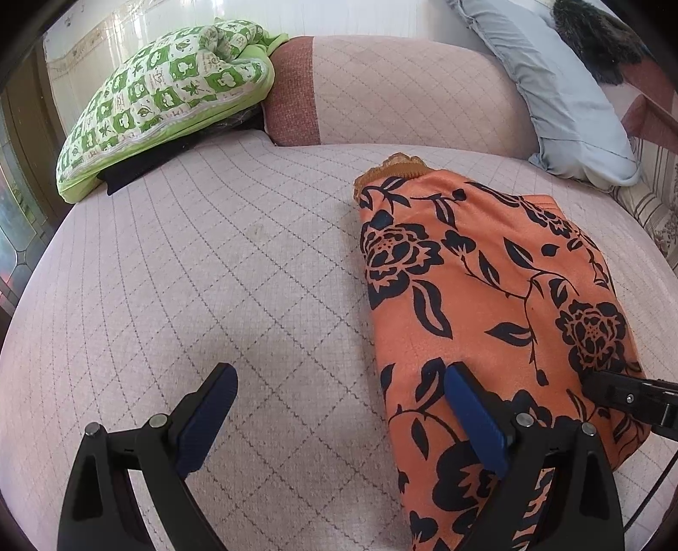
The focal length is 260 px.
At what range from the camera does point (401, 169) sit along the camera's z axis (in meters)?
0.204

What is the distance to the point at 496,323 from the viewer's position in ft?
0.393

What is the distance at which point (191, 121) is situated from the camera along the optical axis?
0.306 meters

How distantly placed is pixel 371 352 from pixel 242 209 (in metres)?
0.211

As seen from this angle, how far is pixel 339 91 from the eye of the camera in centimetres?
37.4

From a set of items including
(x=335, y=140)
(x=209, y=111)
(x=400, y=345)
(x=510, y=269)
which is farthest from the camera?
(x=335, y=140)

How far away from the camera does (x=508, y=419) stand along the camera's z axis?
0.207ft

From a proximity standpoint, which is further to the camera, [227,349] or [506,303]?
[227,349]

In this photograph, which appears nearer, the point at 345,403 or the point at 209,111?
the point at 345,403

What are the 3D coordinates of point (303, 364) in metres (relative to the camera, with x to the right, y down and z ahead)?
(-0.023, 0.058, 0.162)

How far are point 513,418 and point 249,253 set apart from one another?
0.745 ft

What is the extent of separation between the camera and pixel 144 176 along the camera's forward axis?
34.7 cm

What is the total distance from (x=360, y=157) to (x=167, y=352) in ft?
1.130

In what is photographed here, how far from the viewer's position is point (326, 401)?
14.6cm

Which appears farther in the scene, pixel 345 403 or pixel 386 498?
pixel 345 403

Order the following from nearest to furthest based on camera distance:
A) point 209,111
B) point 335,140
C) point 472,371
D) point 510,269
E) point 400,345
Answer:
point 472,371, point 400,345, point 510,269, point 209,111, point 335,140

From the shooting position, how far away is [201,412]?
0.234 feet

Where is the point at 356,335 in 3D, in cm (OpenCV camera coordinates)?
(1.2, 4.1, 17.6)

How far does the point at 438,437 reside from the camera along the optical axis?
0.091m

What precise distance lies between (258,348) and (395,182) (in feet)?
0.519

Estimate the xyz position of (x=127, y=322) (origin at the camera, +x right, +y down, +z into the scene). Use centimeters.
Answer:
(-19.3, 3.9, 17.9)

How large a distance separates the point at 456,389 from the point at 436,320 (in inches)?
1.64

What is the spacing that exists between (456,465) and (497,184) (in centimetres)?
37.1
